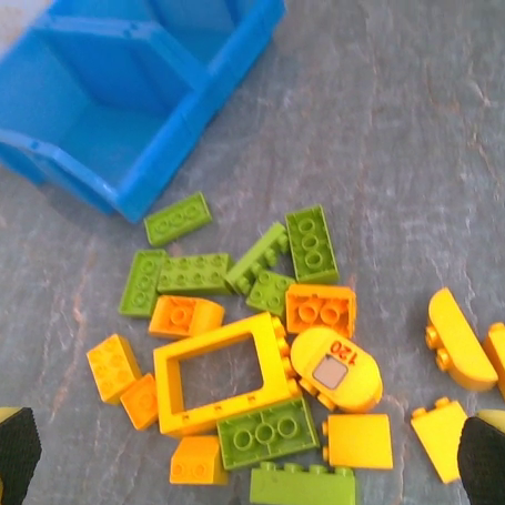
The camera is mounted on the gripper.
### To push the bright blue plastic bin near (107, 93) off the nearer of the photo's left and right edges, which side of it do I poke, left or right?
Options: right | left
right

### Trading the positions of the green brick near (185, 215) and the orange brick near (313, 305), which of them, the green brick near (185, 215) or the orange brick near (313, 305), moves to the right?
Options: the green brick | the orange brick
the green brick

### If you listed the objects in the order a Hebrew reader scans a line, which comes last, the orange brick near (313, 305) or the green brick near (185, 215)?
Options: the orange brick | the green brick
the green brick

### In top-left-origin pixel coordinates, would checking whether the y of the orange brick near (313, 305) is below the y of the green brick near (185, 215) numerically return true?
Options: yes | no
no

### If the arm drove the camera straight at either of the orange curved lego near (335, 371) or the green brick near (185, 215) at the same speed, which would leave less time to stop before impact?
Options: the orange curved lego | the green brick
the orange curved lego

